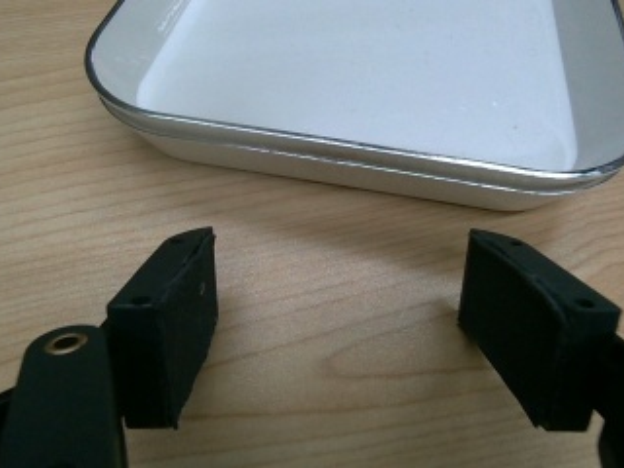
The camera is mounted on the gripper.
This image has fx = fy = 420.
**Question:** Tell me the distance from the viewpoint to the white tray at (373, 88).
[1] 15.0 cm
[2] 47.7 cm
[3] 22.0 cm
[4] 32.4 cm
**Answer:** [1] 15.0 cm

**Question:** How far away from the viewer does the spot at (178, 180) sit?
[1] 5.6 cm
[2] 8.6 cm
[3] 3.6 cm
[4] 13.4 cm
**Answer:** [4] 13.4 cm

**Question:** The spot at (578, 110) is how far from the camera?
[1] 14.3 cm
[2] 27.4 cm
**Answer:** [1] 14.3 cm

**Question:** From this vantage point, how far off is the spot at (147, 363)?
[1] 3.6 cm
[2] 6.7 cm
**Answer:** [2] 6.7 cm

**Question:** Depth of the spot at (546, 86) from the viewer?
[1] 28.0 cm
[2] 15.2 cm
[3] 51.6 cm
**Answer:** [2] 15.2 cm

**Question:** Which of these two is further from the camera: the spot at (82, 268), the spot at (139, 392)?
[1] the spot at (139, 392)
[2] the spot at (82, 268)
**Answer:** [2] the spot at (82, 268)

